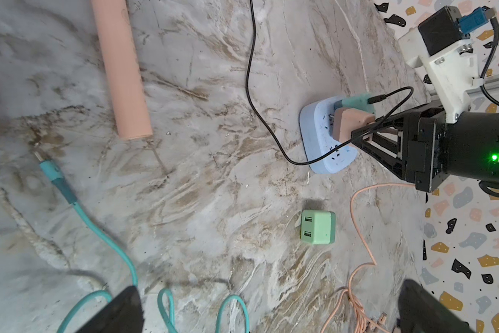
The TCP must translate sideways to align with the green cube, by 67 millimeters right.
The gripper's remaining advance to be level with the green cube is 196 millimeters.
